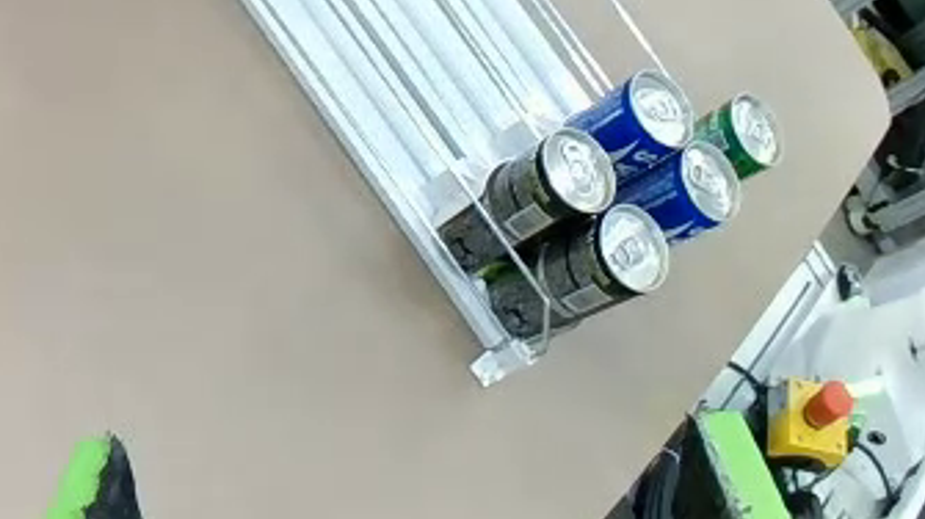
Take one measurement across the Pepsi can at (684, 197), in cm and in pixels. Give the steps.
Real size ≈ 4.8 cm
Edge pixels: (663, 162), (704, 231)
Apparent size = sqrt((704 - 663)^2 + (231 - 162)^2) = 80 px
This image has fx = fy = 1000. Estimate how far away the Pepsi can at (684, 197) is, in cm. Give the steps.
Distance = focal length * real size / apparent size = 1000 * 4.8 / 80 = 60.0 cm
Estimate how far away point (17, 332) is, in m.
0.498
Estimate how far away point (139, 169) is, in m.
0.567
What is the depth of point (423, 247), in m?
0.632
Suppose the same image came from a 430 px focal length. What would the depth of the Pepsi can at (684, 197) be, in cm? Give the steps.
Distance = focal length * real size / apparent size = 430 * 4.8 / 80 = 25.8 cm
